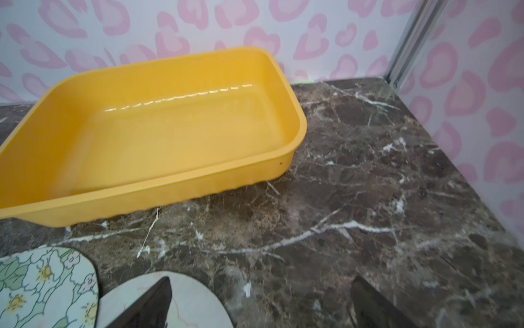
Which way should the end effector shift to line up with the white-flower coaster at pixel <42, 284>, left or right?
left
If the end effector should aim straight at the pale pink coaster at pixel <192, 301>, what in-plane move is needed in centimetres? A rough figure will do. Use signs: + is right and up.
-7, -10
How much reach is still needed along the approach axis to get level with the white-flower coaster at pixel <42, 284> in centimetres? A rough figure will do.
6
vertical distance from gripper axis to the white-flower coaster at pixel <42, 284> (gripper frame) in centimetres? A rough figure will do. Count up as positive.
-11
